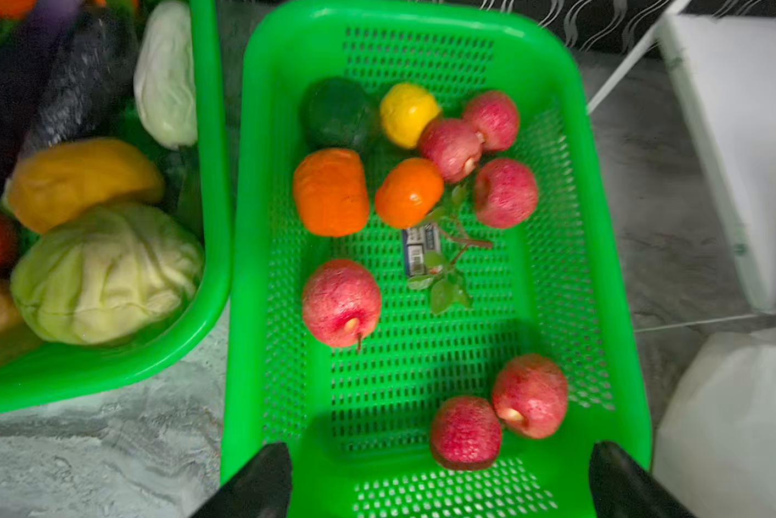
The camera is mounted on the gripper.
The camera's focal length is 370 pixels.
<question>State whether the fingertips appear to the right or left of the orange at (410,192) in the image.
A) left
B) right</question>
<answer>B</answer>
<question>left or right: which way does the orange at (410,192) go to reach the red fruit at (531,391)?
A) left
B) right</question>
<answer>B</answer>
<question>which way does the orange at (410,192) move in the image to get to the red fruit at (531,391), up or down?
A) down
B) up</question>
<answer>A</answer>
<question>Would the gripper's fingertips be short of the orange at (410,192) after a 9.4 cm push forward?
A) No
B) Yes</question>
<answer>B</answer>
